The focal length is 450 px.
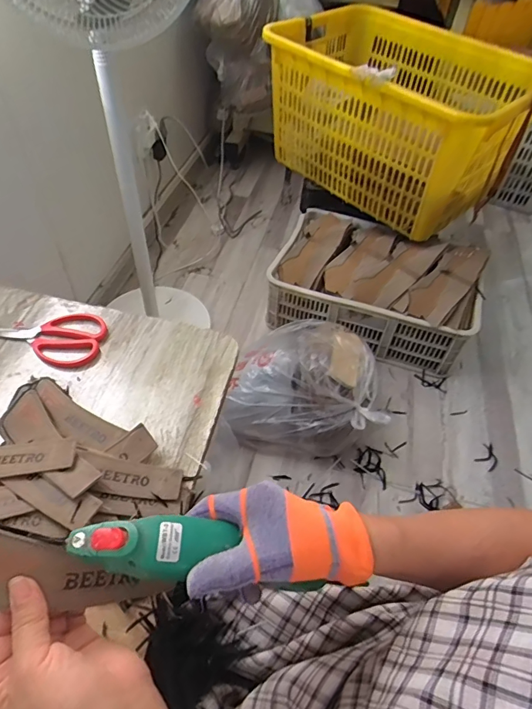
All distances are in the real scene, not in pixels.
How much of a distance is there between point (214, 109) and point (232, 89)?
0.176 meters

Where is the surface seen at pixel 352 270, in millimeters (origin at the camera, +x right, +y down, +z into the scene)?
(264, -257, 1364)

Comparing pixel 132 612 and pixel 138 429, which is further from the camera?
pixel 138 429

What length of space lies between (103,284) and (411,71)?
1.326 m

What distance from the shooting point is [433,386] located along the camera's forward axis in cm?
135.7

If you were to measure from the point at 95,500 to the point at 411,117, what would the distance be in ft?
3.839

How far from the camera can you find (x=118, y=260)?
4.954 ft

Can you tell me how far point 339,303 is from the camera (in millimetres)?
1288

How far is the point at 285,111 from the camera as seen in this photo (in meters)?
1.497

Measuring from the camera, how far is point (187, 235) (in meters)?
1.806

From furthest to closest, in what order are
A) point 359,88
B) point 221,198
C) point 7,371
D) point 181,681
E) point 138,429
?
point 221,198, point 359,88, point 7,371, point 138,429, point 181,681

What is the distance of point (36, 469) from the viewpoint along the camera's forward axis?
502 mm

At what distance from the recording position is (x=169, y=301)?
1508 mm

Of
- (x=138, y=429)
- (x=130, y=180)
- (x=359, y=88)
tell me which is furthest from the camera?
(x=359, y=88)

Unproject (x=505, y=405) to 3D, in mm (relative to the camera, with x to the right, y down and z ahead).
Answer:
(722, 155, 1340)

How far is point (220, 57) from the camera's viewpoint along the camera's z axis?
176.5 cm

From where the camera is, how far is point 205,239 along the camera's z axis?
181.9cm

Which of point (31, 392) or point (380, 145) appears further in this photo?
point (380, 145)

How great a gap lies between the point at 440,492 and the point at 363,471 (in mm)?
198

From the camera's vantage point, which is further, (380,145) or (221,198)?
(221,198)

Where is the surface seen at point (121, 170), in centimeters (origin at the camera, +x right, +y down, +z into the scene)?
(-33.0, -42.1, 101.8)

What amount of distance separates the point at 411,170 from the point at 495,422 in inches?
29.83

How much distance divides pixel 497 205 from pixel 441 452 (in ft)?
4.565
